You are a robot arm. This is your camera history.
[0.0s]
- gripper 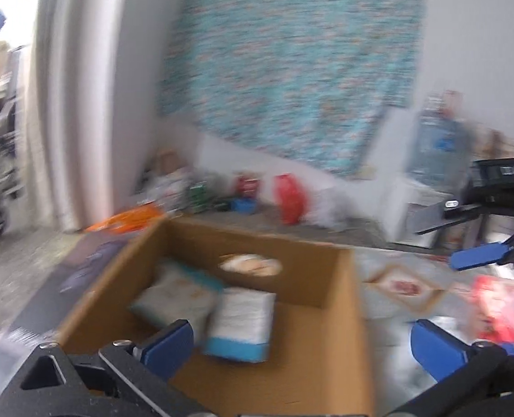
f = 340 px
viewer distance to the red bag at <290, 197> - 180.8 cm
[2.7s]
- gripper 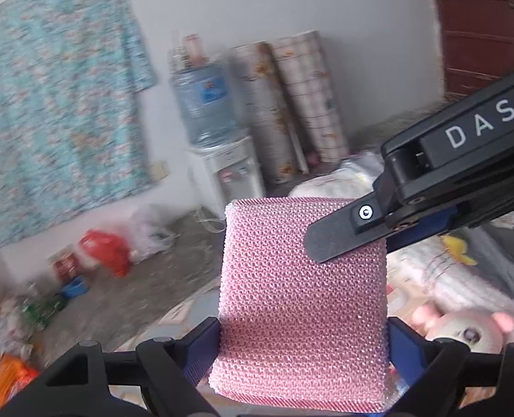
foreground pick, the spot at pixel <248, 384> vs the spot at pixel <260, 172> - the spot at pixel <248, 384>
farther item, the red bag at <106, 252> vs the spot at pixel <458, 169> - the red bag at <106, 252>
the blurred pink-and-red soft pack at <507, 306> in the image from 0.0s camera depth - 45.6 cm
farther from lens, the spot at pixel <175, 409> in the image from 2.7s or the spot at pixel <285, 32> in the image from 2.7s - the spot at pixel <285, 32> in the image from 2.7s
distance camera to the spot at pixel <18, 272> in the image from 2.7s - 143.0 cm
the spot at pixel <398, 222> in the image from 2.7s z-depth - 10.2 cm
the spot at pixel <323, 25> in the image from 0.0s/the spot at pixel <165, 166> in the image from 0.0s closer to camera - the spot at pixel <323, 25> in the image from 0.0s
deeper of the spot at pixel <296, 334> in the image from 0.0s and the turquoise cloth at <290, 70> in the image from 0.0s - the turquoise cloth at <290, 70> in the image from 0.0s
